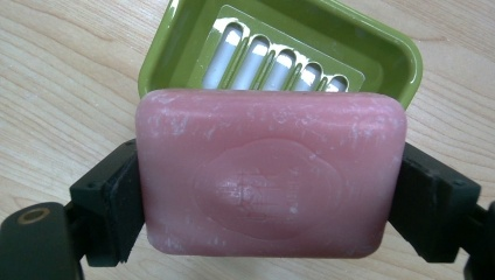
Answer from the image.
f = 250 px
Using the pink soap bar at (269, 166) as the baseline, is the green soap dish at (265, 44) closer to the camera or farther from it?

farther

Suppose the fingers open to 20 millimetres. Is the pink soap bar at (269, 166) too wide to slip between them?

yes

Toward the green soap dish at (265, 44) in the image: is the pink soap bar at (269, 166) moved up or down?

up

